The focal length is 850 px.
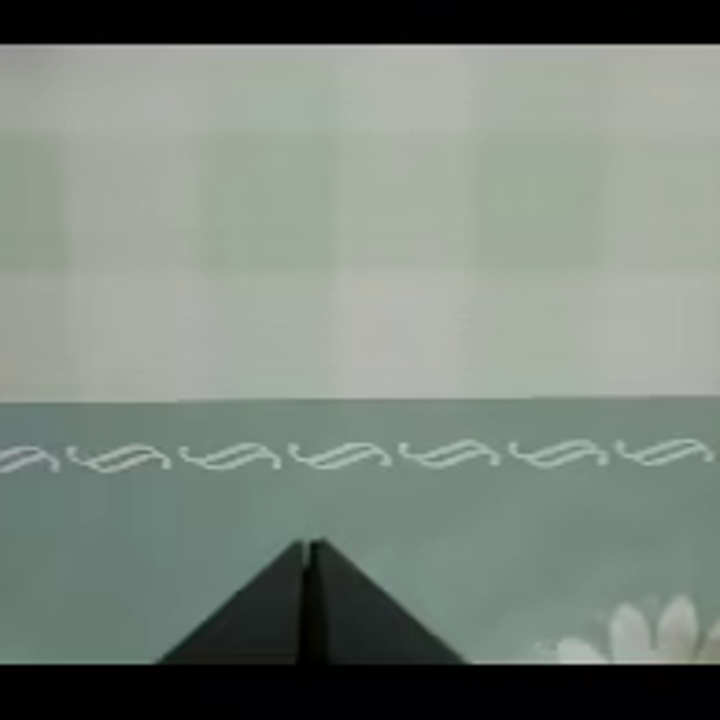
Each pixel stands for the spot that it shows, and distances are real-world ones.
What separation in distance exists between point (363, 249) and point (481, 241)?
0.04 m

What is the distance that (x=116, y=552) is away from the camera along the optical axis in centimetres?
28.6

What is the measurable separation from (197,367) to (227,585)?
8.0cm

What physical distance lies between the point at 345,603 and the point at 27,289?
16.4 centimetres

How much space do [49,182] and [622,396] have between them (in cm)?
20.0

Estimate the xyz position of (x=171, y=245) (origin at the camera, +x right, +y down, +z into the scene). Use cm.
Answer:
(-5.9, -3.6, 26.5)

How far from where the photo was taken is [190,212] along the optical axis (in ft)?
0.86

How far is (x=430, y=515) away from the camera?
299mm

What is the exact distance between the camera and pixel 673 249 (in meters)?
0.28

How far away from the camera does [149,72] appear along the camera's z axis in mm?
251

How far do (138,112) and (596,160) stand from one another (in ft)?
0.47

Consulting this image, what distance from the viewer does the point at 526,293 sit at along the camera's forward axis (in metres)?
0.28

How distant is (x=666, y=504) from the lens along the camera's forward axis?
310 mm

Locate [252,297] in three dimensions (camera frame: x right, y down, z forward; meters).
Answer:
(-0.035, -0.020, 0.272)

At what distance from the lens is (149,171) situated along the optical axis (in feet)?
0.85

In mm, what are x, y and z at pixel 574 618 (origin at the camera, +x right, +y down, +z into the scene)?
(79, 96, 317)

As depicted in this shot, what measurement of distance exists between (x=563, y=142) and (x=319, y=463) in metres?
0.13

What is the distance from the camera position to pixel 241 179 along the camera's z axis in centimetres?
26.2
